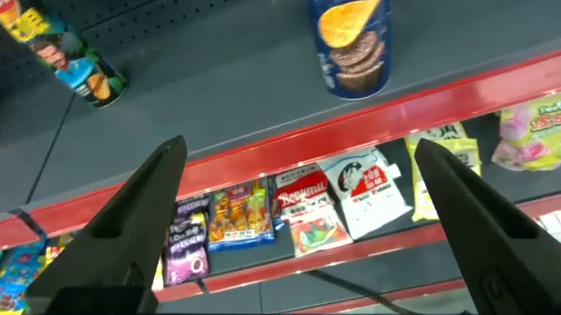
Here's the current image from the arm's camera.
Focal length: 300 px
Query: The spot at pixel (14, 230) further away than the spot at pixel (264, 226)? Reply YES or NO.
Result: NO
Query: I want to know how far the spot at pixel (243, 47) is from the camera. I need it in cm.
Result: ~40.3 centimetres
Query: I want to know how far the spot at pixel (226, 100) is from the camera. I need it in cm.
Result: ~34.9 centimetres
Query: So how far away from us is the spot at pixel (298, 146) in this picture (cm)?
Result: ~30.1 centimetres
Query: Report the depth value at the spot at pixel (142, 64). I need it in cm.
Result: ~46.7 centimetres
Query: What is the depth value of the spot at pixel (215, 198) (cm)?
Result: ~73.7 centimetres
